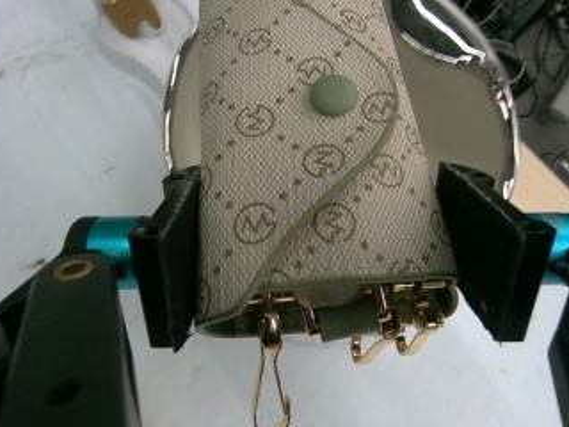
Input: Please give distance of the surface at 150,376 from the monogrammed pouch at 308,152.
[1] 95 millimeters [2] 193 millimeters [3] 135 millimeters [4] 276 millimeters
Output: 3
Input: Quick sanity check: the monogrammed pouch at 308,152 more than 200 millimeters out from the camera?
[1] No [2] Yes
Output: 1
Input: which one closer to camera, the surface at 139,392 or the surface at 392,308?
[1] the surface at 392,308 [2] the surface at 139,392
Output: 1
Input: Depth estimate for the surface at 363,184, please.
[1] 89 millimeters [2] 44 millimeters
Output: 1
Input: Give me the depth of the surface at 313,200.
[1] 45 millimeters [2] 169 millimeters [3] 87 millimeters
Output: 3
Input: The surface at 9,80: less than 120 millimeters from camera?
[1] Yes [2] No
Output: 2
